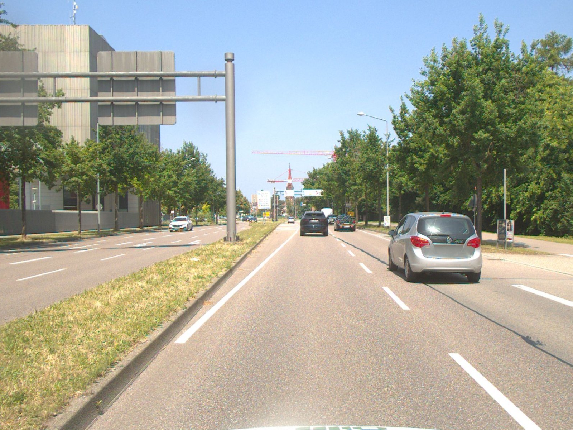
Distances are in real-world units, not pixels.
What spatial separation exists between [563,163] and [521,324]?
32860 mm

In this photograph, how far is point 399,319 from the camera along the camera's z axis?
858 centimetres

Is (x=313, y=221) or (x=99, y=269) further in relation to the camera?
(x=313, y=221)

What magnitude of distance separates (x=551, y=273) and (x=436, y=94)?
43.8 feet

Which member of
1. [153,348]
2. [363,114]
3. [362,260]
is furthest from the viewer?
[363,114]

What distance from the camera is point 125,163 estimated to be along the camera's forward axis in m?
55.1

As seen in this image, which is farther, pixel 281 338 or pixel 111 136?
pixel 111 136

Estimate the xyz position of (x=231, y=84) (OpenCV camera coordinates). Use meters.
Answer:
(-2.31, -5.26, 24.58)

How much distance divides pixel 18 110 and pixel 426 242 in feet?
64.7

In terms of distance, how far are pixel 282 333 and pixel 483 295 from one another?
531cm

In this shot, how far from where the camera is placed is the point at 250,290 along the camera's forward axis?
38.0ft

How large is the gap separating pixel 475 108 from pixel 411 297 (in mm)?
15701

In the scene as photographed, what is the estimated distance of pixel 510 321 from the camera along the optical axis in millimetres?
8370

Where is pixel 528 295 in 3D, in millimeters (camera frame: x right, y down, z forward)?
(4719, 1497, 11115)

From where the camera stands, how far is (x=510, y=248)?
24.0 meters

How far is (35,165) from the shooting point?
1479 inches

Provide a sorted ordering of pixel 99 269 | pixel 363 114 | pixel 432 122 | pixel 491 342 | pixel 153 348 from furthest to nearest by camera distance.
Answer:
pixel 363 114 → pixel 432 122 → pixel 99 269 → pixel 491 342 → pixel 153 348

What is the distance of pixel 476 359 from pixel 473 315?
301 centimetres

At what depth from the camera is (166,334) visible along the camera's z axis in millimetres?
6841

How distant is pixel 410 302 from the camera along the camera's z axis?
1006 cm

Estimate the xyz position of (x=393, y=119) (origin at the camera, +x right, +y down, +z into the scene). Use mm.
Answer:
(6811, -5818, 36740)

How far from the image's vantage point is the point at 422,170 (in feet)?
116

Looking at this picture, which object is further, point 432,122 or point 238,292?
point 432,122
